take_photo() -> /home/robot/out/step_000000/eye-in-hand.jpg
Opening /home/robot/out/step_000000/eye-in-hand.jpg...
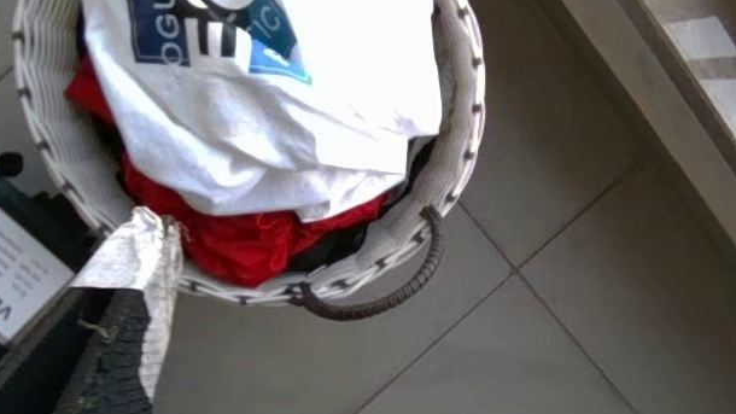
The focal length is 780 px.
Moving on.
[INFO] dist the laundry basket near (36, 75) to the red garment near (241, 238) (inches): 9.2
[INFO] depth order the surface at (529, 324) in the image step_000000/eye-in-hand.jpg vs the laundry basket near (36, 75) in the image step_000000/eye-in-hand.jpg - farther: surface at (529, 324) in the image step_000000/eye-in-hand.jpg
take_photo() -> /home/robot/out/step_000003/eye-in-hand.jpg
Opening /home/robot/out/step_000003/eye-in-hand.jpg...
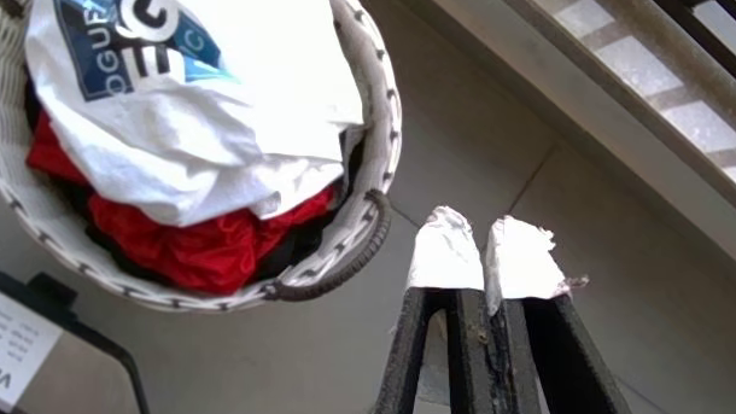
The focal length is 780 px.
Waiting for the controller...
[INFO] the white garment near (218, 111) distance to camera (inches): 28.0
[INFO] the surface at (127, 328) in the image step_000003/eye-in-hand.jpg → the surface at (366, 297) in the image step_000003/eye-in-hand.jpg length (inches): 14.7
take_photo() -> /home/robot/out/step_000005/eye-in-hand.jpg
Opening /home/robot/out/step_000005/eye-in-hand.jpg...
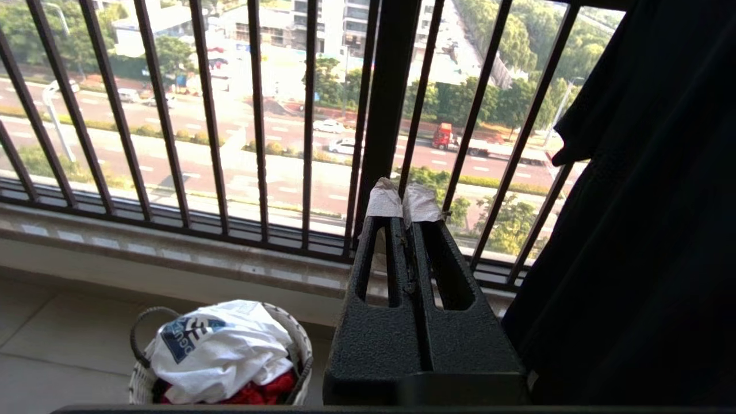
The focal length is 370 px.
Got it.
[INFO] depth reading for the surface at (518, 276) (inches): 46.8
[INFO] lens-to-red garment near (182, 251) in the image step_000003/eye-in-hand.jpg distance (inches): 30.8
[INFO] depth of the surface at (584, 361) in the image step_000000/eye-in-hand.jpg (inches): 48.4
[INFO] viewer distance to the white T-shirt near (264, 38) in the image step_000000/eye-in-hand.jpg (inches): 24.4
